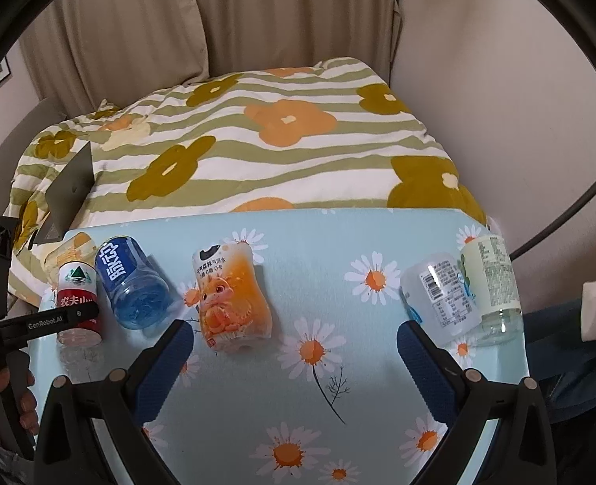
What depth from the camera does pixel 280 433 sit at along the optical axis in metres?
0.165

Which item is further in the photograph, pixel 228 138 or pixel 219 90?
pixel 219 90

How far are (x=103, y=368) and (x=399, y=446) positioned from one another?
32.9 cm

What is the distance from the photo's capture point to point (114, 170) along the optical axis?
664 millimetres

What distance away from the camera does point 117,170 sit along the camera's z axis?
0.664m

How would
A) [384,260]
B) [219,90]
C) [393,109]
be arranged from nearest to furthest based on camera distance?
[384,260], [393,109], [219,90]

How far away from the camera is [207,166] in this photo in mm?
570

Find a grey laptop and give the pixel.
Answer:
[70,191]

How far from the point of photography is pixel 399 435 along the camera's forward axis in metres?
0.157

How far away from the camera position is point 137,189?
59.5cm

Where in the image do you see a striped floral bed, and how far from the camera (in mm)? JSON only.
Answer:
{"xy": [253, 135], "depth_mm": 650}

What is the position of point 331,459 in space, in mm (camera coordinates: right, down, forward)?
(31, 191, 149)

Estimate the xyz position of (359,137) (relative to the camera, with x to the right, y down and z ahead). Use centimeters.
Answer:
(17.9, -30.8, 64.8)

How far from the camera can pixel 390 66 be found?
3.299 ft

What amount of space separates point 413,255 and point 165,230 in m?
0.308

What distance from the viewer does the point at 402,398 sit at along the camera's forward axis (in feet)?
0.580

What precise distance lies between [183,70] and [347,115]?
0.951 m

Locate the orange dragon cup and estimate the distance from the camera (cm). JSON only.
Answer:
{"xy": [230, 301], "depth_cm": 17.3}

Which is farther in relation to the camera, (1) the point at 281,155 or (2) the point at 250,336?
(1) the point at 281,155

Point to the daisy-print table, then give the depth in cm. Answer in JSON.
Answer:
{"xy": [332, 254], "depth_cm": 25.9}

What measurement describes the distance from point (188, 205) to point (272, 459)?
516 millimetres
